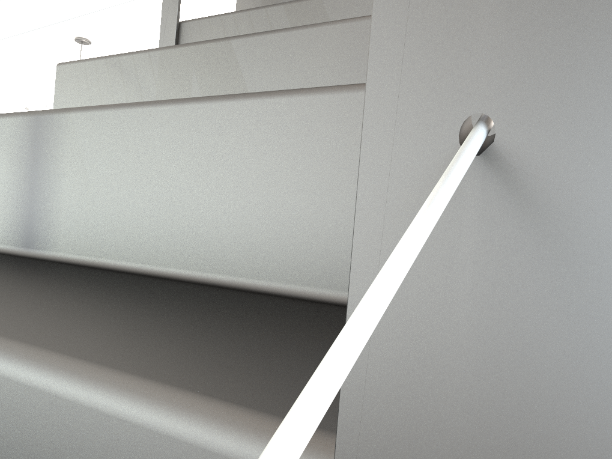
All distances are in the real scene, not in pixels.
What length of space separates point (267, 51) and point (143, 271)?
15.5 inches

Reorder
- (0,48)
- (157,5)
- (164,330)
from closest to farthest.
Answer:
(164,330)
(157,5)
(0,48)

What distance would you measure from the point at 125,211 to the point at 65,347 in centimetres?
34

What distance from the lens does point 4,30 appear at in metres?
2.92

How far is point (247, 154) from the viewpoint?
0.44 meters

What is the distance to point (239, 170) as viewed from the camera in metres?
0.45

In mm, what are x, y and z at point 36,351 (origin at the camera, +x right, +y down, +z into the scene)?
(-94, 43, 185)

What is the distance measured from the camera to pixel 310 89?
420mm

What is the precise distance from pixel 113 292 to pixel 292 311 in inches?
4.8

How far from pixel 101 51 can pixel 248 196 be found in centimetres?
310

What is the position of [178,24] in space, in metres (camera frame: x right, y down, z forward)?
(-0.28, -0.45, 1.17)

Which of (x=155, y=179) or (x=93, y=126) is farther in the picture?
(x=93, y=126)

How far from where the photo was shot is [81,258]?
545 mm

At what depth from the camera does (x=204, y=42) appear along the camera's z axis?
2.65ft

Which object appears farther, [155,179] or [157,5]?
[157,5]

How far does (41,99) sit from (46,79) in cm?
71

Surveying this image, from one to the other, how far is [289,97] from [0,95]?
4562mm

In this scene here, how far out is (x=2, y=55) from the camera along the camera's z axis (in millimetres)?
3391

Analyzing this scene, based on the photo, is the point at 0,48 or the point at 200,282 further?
the point at 0,48

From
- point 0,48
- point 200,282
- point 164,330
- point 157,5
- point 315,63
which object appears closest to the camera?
point 164,330

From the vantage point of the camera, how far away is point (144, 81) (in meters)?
0.87

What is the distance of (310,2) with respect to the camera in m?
1.01

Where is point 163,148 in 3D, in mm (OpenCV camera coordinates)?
(-132, -75, 494)
